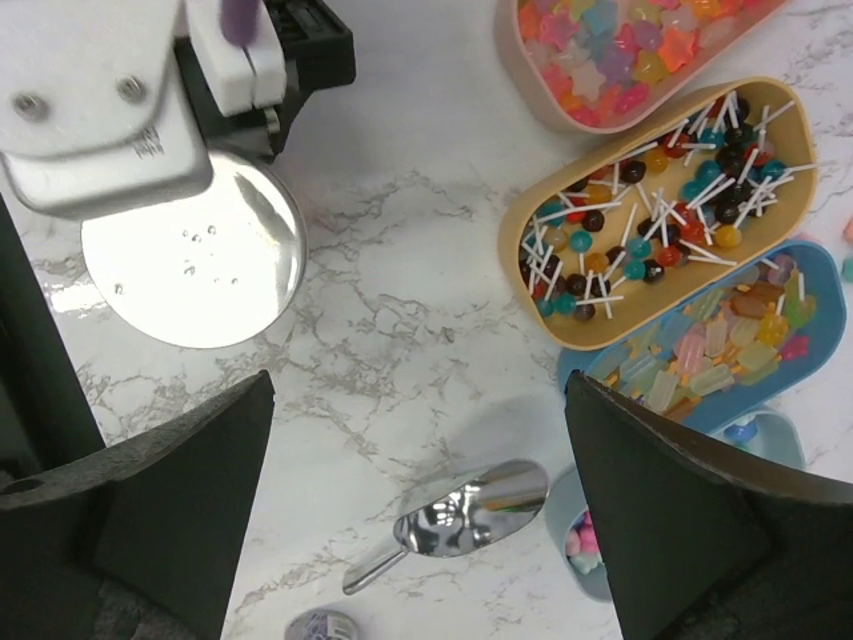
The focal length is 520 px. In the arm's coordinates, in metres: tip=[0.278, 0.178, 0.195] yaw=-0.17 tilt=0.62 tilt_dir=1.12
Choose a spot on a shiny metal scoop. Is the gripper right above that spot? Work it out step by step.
Shiny metal scoop: pixel (489, 506)
Spot straight below the gripper: (363, 275)
Error right in the image ≈ 0.068 m
Error up in the image ≈ -0.138 m
Image right, in the arm's axes = (cos(yaw), sin(yaw)) = (cos(-0.17), sin(-0.17)) = (0.986, -0.169)
Image up, in the arm's axes = (-sin(yaw), cos(yaw)) = (0.169, 0.986)
Move = error right · image right + error up · image up = 0.068 · (0.986, -0.169) + (-0.138) · (0.169, 0.986) = (0.044, -0.148) m
Goal = tip + move = (0.278, 0.178) + (0.044, -0.148) = (0.322, 0.030) m
Length of the move = √(0.044² + (-0.148)²) = 0.154 m
Lined up (within 0.02 m)? 0.154 ≥ 0.02, so no
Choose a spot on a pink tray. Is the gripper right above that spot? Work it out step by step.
Pink tray: pixel (523, 72)
Spot straight below the gripper: (363, 275)
Error right in the image ≈ 0.086 m
Error up in the image ≈ 0.112 m
Image right, in the arm's axes = (cos(yaw), sin(yaw)) = (cos(-0.17), sin(-0.17)) = (0.986, -0.169)
Image up, in the arm's axes = (-sin(yaw), cos(yaw)) = (0.169, 0.986)
Move = error right · image right + error up · image up = 0.086 · (0.986, -0.169) + 0.112 · (0.169, 0.986) = (0.104, 0.096) m
Goal = tip + move = (0.278, 0.178) + (0.104, 0.096) = (0.382, 0.274) m
Length of the move = √(0.104² + 0.096²) = 0.142 m
Lined up (within 0.02 m)? 0.142 ≥ 0.02, so no
